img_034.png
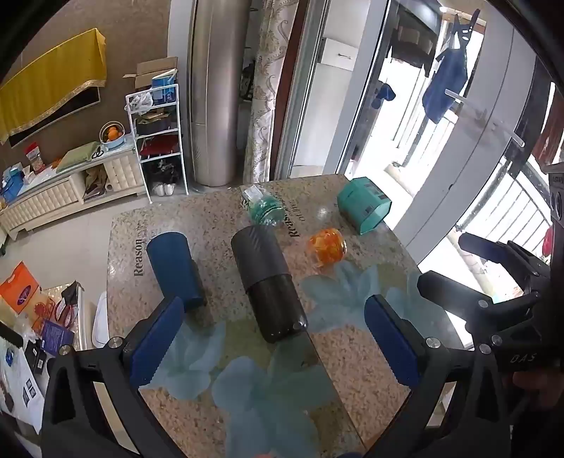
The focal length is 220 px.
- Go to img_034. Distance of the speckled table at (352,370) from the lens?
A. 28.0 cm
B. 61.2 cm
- A. 28.0 cm
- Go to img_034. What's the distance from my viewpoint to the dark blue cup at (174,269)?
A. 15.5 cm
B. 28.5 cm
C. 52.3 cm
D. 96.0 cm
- B. 28.5 cm
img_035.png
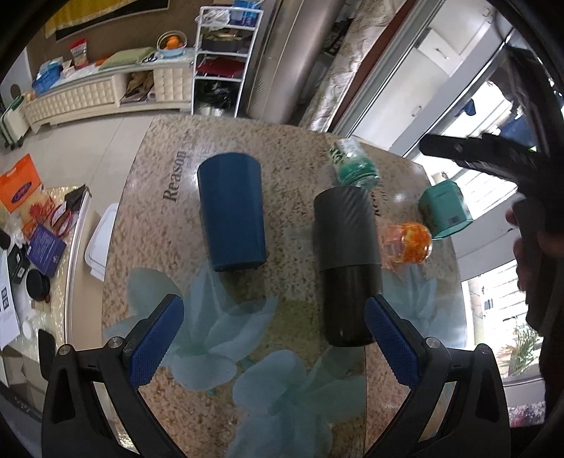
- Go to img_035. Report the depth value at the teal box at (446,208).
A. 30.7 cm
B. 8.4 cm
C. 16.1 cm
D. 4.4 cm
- A. 30.7 cm
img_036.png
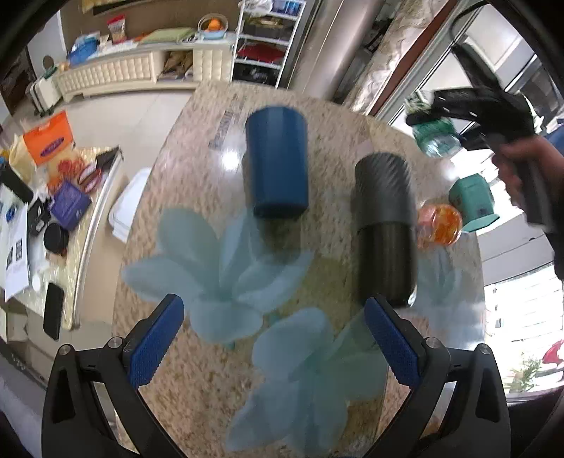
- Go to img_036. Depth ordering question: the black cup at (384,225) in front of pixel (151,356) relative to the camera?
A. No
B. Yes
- A. No
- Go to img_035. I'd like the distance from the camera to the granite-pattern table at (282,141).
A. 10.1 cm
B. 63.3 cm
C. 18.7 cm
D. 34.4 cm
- D. 34.4 cm
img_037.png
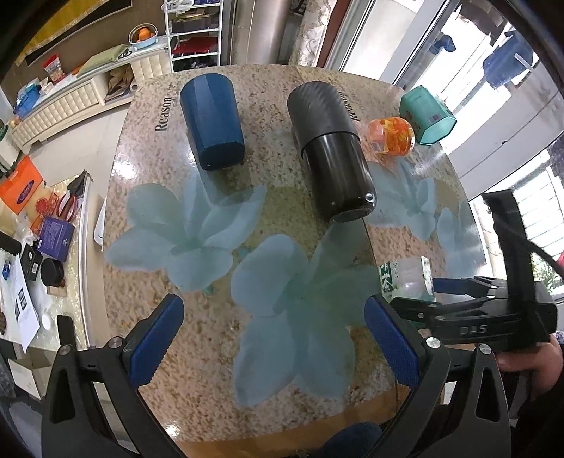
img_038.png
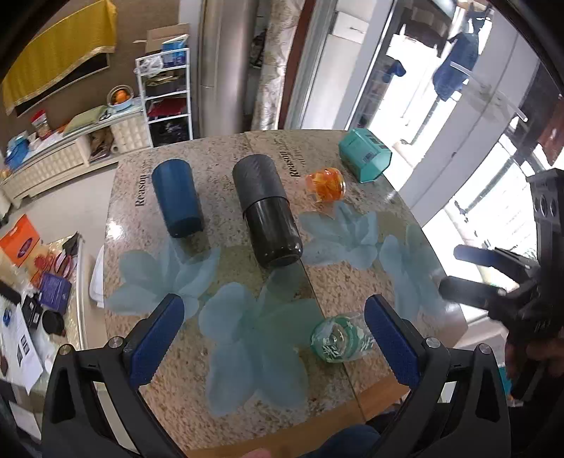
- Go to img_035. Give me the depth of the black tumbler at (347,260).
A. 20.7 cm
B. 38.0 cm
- A. 20.7 cm
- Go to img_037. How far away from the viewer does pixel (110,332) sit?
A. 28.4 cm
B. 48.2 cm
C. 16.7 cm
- C. 16.7 cm
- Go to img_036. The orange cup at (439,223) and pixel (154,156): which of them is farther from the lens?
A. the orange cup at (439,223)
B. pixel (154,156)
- B. pixel (154,156)
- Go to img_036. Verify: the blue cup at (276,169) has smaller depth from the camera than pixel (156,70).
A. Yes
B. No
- A. Yes
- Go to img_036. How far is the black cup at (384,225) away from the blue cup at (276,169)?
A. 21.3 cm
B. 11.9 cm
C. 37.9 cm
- B. 11.9 cm
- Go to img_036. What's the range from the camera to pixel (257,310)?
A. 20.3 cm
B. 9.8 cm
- A. 20.3 cm
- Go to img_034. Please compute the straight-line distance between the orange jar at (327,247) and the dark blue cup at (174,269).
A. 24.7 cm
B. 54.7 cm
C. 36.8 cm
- A. 24.7 cm
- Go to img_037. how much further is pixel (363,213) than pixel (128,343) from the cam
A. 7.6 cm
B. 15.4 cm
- B. 15.4 cm
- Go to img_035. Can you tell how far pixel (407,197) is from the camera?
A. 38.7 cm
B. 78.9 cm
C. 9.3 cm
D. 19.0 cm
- A. 38.7 cm
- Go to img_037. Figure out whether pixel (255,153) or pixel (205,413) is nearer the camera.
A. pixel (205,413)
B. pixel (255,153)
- A. pixel (205,413)
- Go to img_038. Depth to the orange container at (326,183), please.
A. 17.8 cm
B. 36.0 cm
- B. 36.0 cm
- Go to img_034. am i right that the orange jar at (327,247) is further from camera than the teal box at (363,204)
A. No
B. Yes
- A. No
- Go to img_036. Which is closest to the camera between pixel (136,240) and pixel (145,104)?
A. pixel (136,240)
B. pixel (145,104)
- A. pixel (136,240)
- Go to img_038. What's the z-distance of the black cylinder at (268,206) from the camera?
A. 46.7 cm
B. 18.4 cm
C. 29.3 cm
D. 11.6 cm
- C. 29.3 cm
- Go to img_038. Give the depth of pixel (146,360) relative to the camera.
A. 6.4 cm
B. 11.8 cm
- A. 6.4 cm
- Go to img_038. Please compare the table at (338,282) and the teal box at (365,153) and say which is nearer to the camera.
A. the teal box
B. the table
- B. the table
